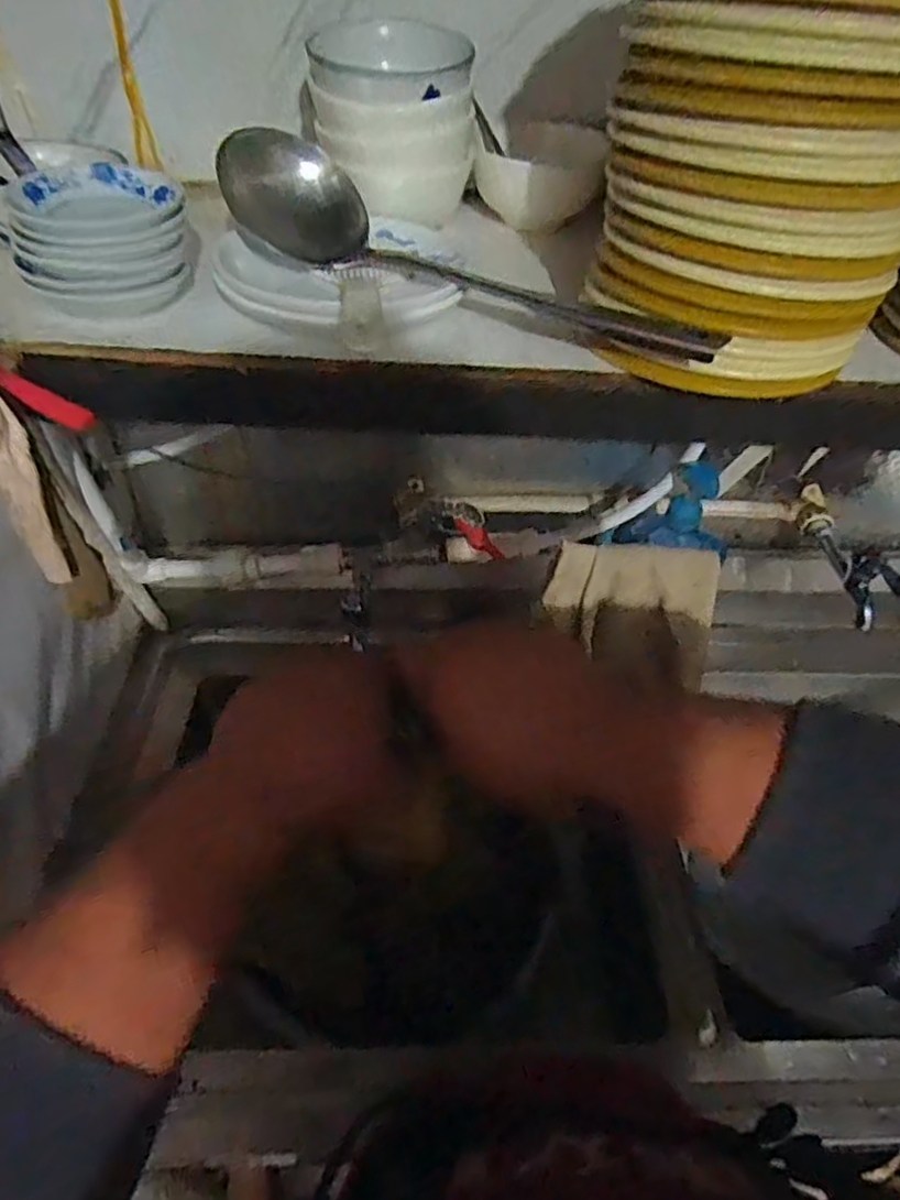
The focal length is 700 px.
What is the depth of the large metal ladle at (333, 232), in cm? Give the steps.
Endpoints: (227, 133), (709, 362)
True size ≈ 31.7 cm
Size in the image = √((709 − 227)² + (362 − 133)²) = 534 px
Depth = focal length × true size / size in the image = 700 × 31.7 / 534 = 41.6 cm
